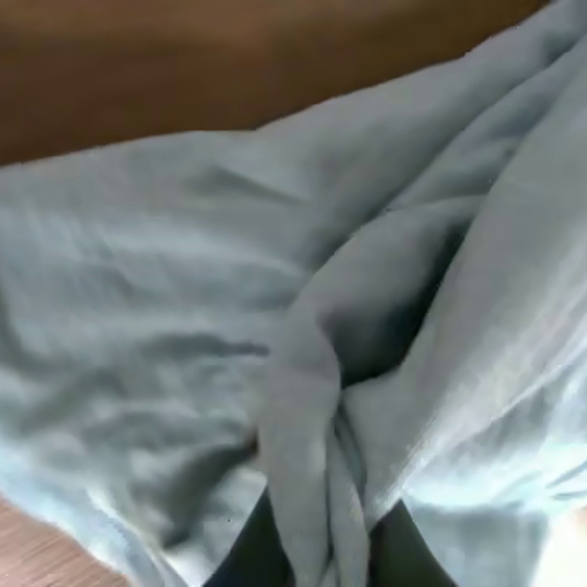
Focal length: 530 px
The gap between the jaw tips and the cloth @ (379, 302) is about 0.051 metres.
